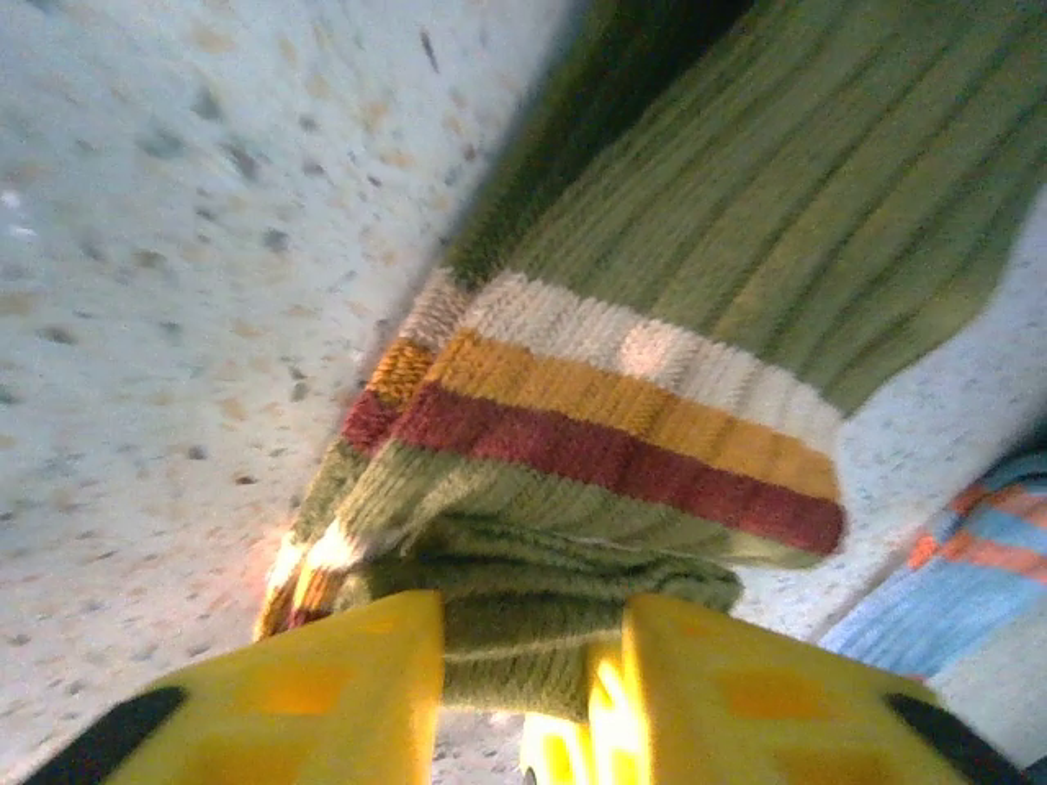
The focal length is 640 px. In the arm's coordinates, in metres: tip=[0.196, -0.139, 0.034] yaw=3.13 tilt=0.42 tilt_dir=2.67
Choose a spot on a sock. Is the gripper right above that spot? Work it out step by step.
Sock: at (972, 576)
Spot straight below the gripper: (502, 558)
Gap right in the picture ≈ 0.155 m
Gap up in the picture ≈ -0.086 m
Picture right, in the arm's axes = (cos(yaw), sin(yaw)) = (cos(3.13), sin(3.13)) = (-1.000, 0.012)
Picture up, in the arm's axes = (-sin(yaw), cos(yaw)) = (-0.012, -1.000)
Move = gap right · picture right + gap up · picture up = 0.155 · (-1.000, 0.012) + (-0.086) · (-0.012, -1.000) = (-0.154, 0.088) m
Goal = tip + move = (0.196, -0.139) + (-0.154, 0.088) = (0.042, -0.051) m
Length of the move = √((-0.154)² + 0.088²) = 0.177 m
Lined up (within 0.02 m)? 0.177 ≥ 0.02, so no
